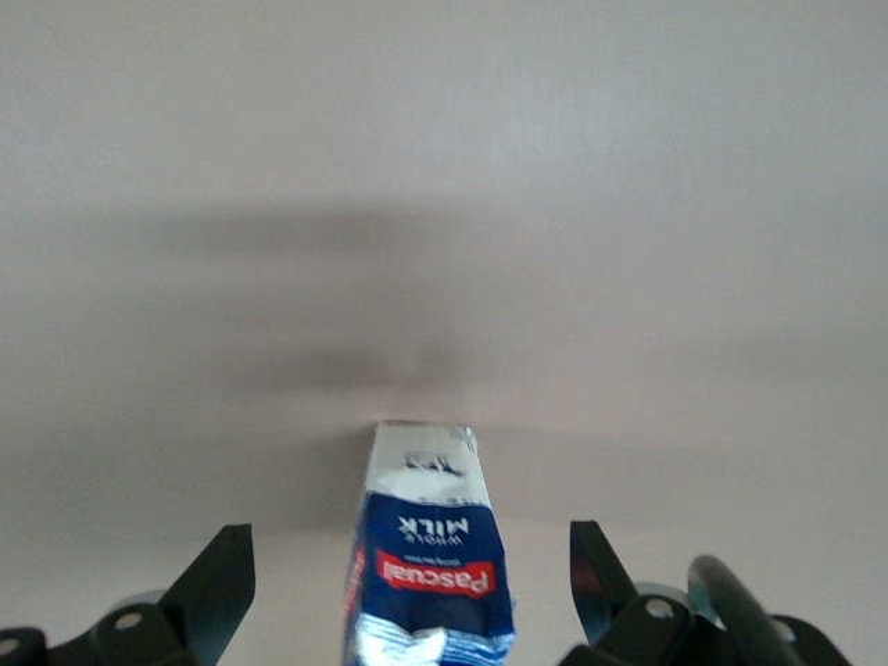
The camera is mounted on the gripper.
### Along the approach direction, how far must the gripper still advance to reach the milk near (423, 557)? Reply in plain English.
Approx. 85 mm.

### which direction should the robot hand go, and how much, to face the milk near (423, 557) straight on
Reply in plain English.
Move 0 mm to the right and 56 mm down.

